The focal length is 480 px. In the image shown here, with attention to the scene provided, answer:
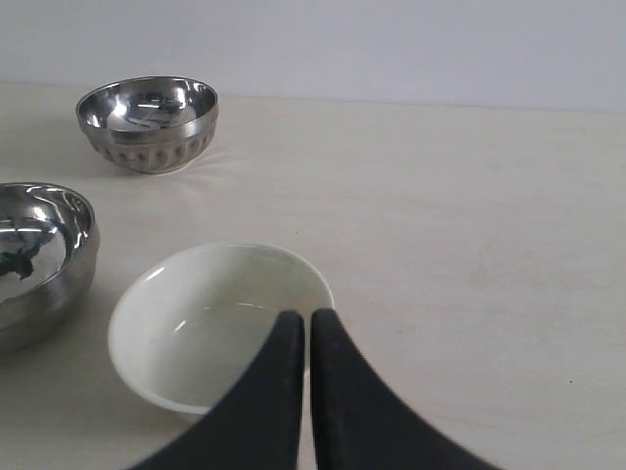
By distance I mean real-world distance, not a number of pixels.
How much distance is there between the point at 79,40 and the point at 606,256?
66.9 cm

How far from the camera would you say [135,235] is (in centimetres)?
42.5

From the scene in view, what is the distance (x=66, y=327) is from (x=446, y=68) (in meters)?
0.524

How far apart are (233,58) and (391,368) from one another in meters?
0.479

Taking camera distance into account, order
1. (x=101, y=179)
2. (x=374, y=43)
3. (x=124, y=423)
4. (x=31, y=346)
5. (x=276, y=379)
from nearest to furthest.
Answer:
(x=276, y=379), (x=124, y=423), (x=31, y=346), (x=101, y=179), (x=374, y=43)

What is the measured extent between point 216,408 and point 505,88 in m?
0.652

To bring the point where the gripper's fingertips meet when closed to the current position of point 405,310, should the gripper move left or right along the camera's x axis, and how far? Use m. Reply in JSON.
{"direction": "right", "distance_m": 0.070}

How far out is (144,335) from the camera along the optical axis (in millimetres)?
307

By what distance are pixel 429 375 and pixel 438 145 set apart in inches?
12.80

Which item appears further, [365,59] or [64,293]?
[365,59]

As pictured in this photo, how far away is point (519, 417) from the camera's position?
0.961 feet

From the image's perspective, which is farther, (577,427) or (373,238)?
(373,238)

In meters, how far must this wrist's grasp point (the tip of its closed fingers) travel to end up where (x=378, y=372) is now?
0.213

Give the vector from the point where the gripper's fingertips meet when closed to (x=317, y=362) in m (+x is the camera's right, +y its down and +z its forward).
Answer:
(0.002, -0.004, -0.029)

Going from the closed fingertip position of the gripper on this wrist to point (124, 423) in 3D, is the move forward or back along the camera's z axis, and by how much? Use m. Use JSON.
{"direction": "forward", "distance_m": 0.163}

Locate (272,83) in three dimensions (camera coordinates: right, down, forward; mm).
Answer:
(-54, -181, 663)

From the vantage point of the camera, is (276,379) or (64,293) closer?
(276,379)

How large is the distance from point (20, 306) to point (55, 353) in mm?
53

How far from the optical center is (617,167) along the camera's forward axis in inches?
20.93

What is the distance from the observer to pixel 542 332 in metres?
0.345

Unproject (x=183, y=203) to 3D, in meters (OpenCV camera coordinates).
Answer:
(-0.124, -0.012, 0.466)

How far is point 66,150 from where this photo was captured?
54.7 centimetres

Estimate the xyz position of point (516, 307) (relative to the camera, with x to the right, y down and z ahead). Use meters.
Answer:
(0.154, 0.069, 0.364)

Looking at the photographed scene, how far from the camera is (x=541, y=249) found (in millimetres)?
420

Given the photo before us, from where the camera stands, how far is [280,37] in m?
0.625

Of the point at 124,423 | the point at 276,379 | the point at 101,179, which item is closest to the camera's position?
the point at 276,379

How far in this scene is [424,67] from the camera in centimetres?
62.9
